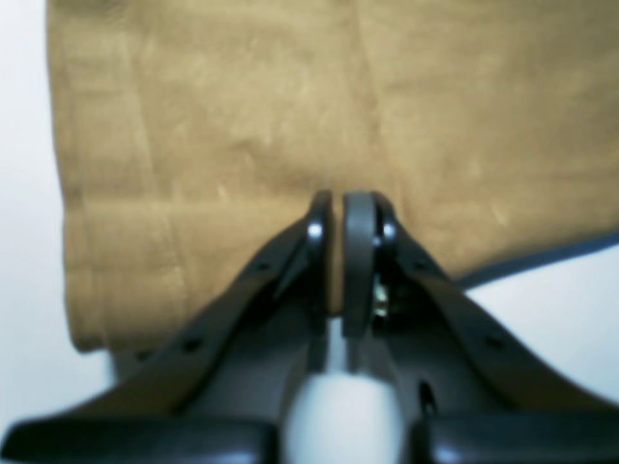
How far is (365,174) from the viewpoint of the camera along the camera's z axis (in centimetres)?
12.8

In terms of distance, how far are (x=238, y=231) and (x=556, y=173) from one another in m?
0.128

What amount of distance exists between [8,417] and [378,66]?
0.595 feet

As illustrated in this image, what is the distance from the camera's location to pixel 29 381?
0.413ft

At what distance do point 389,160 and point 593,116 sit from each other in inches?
3.88

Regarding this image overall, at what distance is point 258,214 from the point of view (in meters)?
0.122

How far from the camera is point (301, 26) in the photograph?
14.2cm

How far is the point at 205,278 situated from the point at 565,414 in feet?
0.323

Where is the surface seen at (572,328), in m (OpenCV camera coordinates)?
(0.110, 0.040, 0.134)

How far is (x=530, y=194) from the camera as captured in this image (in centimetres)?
13.1

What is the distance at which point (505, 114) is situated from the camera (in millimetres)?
140

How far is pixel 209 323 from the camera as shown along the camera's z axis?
0.069 metres

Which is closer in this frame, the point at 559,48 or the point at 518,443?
the point at 518,443

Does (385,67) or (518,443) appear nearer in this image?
(518,443)

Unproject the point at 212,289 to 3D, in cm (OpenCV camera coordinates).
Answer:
(-3.0, 1.8, 11.3)

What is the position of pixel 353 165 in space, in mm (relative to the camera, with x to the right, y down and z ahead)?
(16, -25, 128)

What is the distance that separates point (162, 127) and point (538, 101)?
15.2 centimetres

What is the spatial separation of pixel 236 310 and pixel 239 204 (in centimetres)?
5.8

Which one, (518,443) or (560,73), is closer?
(518,443)

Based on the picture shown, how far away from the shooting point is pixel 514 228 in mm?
126

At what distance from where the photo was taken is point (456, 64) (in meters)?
0.144
